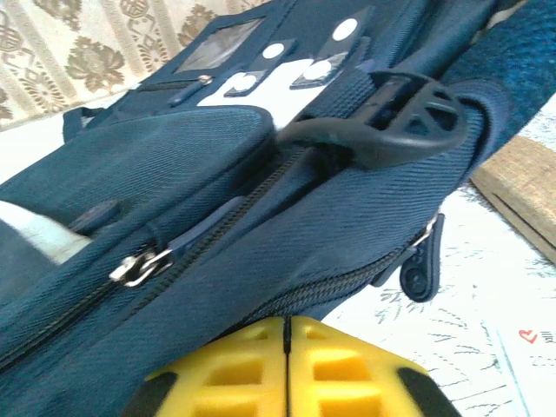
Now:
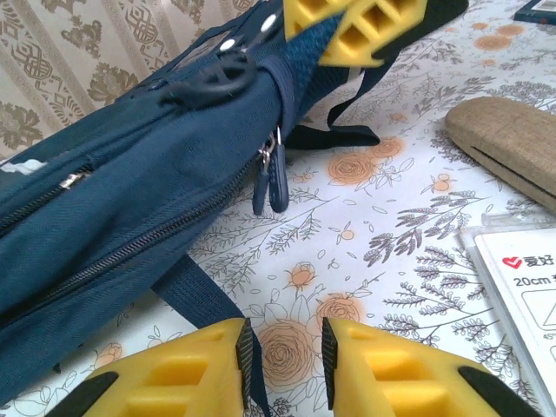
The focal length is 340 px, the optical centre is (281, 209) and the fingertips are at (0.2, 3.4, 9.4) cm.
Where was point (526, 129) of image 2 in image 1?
[554, 187]
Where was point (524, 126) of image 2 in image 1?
[553, 183]
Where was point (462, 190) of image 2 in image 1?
[478, 240]
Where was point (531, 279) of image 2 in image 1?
[546, 359]
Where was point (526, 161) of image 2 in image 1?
[552, 225]
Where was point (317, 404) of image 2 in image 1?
out of view
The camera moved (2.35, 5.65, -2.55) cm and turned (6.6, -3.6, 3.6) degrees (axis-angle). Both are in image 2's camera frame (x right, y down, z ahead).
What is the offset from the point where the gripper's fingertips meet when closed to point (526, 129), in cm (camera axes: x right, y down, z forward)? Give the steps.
In image 1: (554, 187)
Lens distortion: small
Without the rotation = (554, 187) rotated by (-6.6, 3.6, -3.6) degrees = (589, 207)
Shift in y = 207 − 129 = 78 px
Pixels from centre = 207 − 209 = -2 px
Depth = (focal length × move down − pixels from centre × move ahead) / shift = (340 × 5.65 − (-2) × (-2.55)) / 78 = (1921 − 5.1) / 78 = 1915.9 / 78 = 24.6 cm
Right of the camera ≈ 18.0 cm
Down from the camera ≈ -5.8 cm
Offset = (right, down, depth) − fingertips = (18.0, -5.8, 24.6) − (0.2, 3.4, 9.4) = (17.8, -9.2, 15.2) cm
Is that point where the fingertips would close? no
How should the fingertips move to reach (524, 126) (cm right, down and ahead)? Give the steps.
In image 1: (553, 183)
Lens distortion: small
Without the rotation = (553, 183) rotated by (-6.6, 3.6, -3.6) degrees = (587, 203)
Shift in y = 203 − 126 = 77 px
Pixels from centre = 203 − 209 = -6 px
Depth = (focal length × move down − pixels from centre × move ahead) / shift = (340 × 5.65 − (-6) × (-2.55)) / 77 = (1921 − 15.3) / 77 = 1905.7 / 77 = 24.7 cm
Right of the camera ≈ 18.0 cm
Down from the camera ≈ -6.1 cm
Offset = (right, down, depth) − fingertips = (18.0, -6.1, 24.7) − (0.2, 3.4, 9.4) = (17.8, -9.5, 15.3) cm
Is that point where the fingertips would close? no
